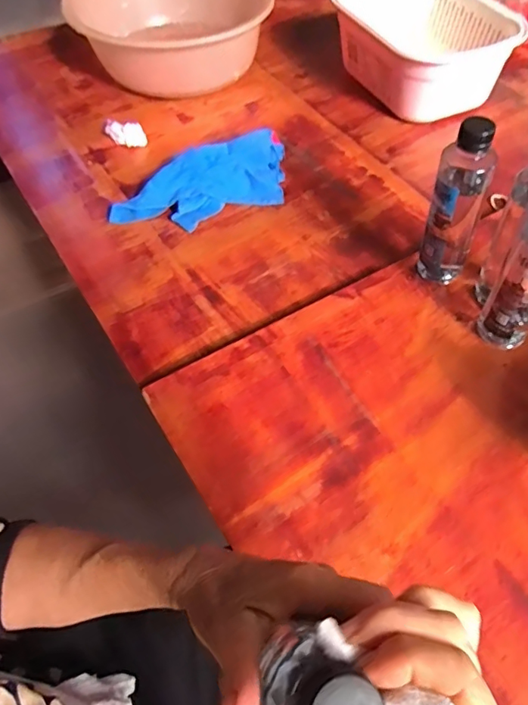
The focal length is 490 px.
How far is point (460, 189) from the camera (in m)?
0.507
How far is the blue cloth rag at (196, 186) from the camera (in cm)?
67.8
